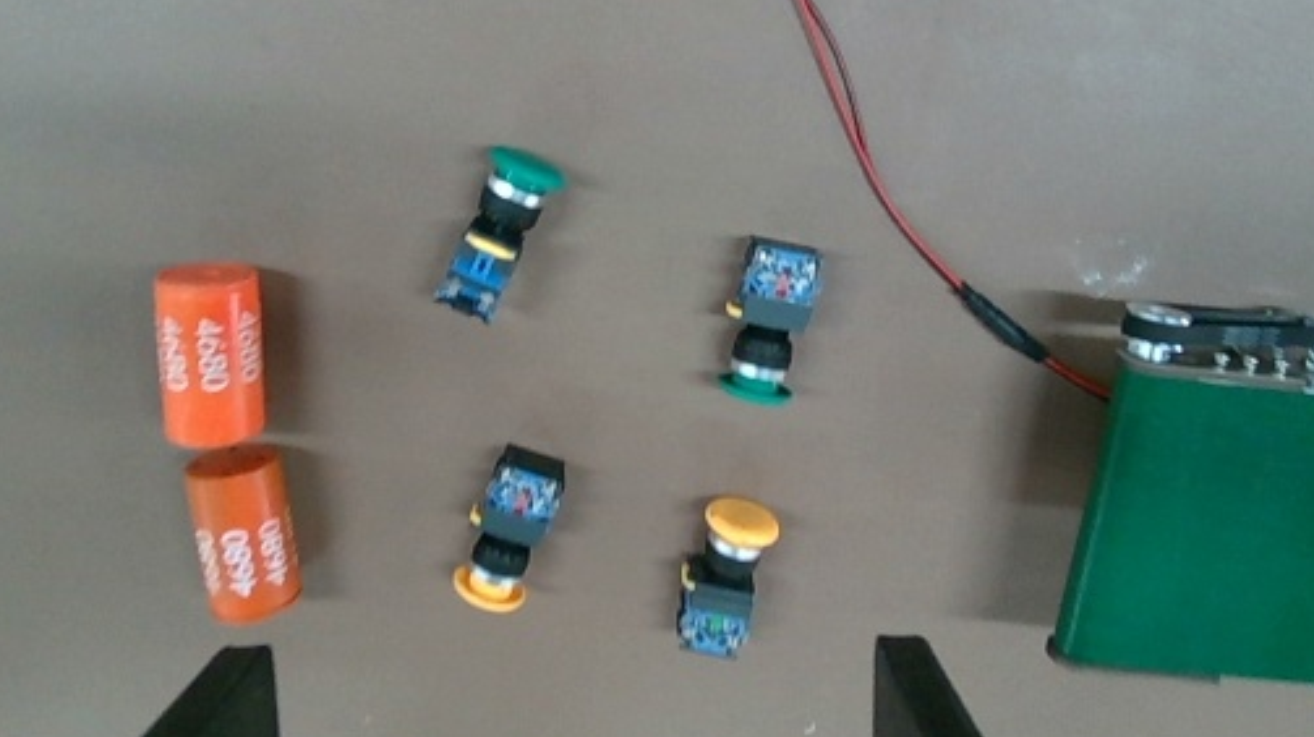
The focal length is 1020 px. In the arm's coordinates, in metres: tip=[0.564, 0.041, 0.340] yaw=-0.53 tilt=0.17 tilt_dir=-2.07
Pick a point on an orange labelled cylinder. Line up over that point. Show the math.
Orange labelled cylinder: pixel (210, 354)
Spot straight below the gripper: (620, 225)
Gap right in the picture ≈ -0.192 m
Gap up in the picture ≈ -0.049 m
Picture right, in the arm's axes = (cos(yaw), sin(yaw)) = (cos(-0.53), sin(-0.53)) = (0.863, -0.506)
Picture up, in the arm's axes = (-sin(yaw), cos(yaw)) = (0.506, 0.863)
Move = gap right · picture right + gap up · picture up = -0.192 · (0.863, -0.506) + (-0.049) · (0.506, 0.863) = (-0.190, 0.055) m
New position = tip + move = (0.564, 0.041) + (-0.190, 0.055) = (0.374, 0.096) m
Distance to move = √((-0.190)² + 0.055²) = 0.198 m
Lined up before the move (within 0.02 m)? 0.198 ≥ 0.02, so no
